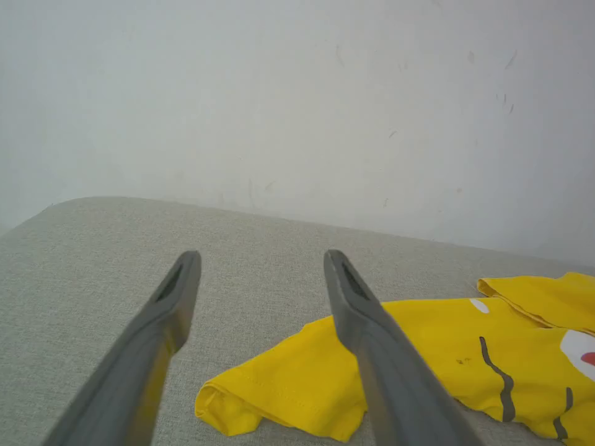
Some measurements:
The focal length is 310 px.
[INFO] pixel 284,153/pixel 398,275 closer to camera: pixel 398,275
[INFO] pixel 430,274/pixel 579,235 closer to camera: pixel 430,274
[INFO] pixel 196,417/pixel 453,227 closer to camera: pixel 196,417
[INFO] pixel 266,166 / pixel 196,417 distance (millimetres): 446
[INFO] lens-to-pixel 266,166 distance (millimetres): 571
